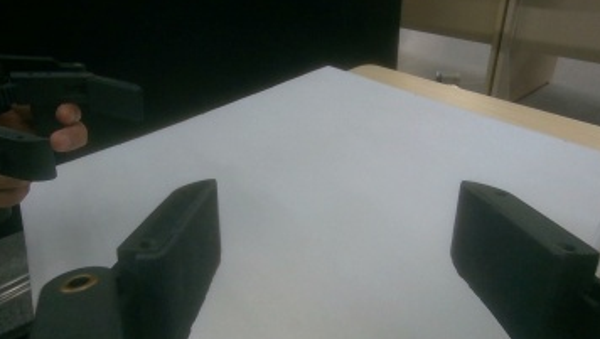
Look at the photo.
**What's the range from the camera to the surface at (415, 64) in inches? Leave out the unit.**
93

**Is the surface at (401, 110) or is the surface at (95, 80) the farther one from the camera?**
surface at (401, 110)

**For the log: distance between the surface at (95, 80) and the surface at (415, 64) in inches? Leave out the unit.**
92

**The surface at (546, 32): less than 20 in from camera?**
No.

**how far is it the surface at (546, 32) to the surface at (401, 110)
(Unit: inches) Leave out the unit.**
52

**In terms of depth, which comes first from the camera: the surface at (433, 49) or the surface at (96, 258)?**
surface at (96, 258)

**Work out how far the surface at (415, 206) is from the camera's viewpoint. (Unit: inches) Leave out the unit.**
13

